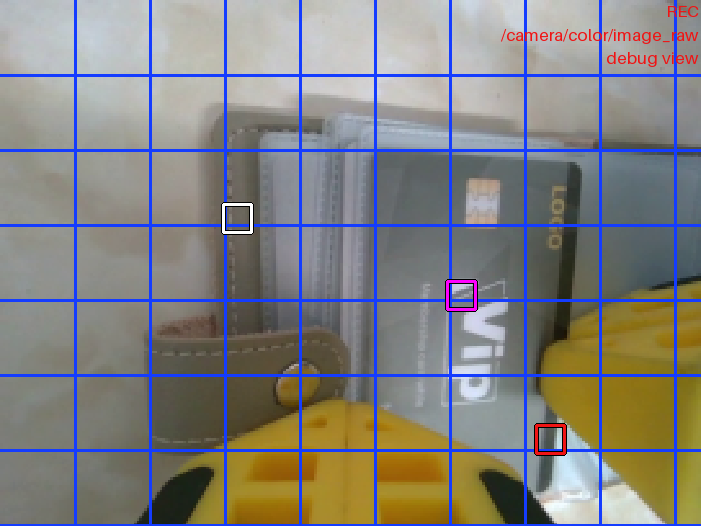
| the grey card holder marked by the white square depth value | 3.6 inches |
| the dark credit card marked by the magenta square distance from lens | 3.9 inches |
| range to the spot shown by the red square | 4.4 inches |
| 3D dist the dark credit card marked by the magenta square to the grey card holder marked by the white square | 2.1 inches |
